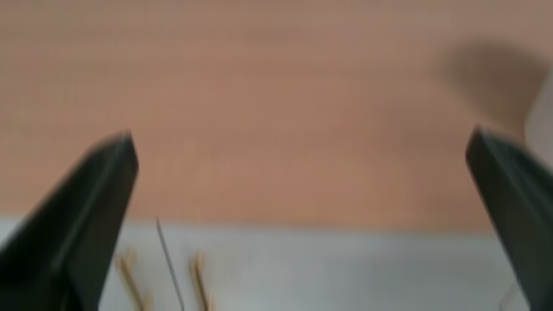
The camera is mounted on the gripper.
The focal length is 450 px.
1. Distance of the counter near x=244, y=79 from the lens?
Approximately 60.8 cm
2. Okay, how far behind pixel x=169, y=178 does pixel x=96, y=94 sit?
Approximately 11.7 cm
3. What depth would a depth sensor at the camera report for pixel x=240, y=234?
Approximately 44.0 cm
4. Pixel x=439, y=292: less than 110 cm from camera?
Yes
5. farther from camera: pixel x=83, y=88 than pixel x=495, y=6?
No
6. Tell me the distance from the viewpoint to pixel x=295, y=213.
Approximately 43.5 cm
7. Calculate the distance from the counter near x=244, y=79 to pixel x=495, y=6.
Approximately 47.8 cm
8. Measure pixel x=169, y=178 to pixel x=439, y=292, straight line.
Approximately 33.7 cm
